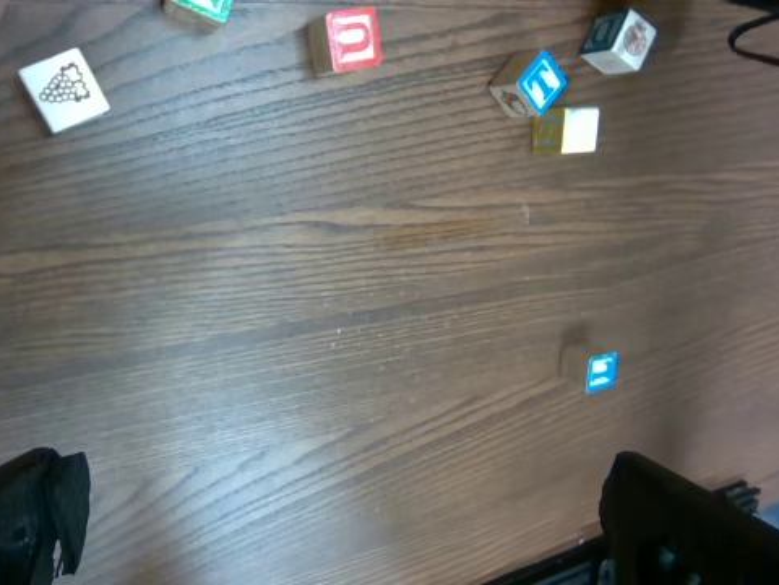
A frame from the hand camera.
Query: Relative to the blue-topped cube at (528,83), is steering to the left a move away from or toward it?
Result: away from
Query: For the blue-topped cube at (528,83) to switch to the other side of the gripper, must it move left or right in the camera's view?
Result: left
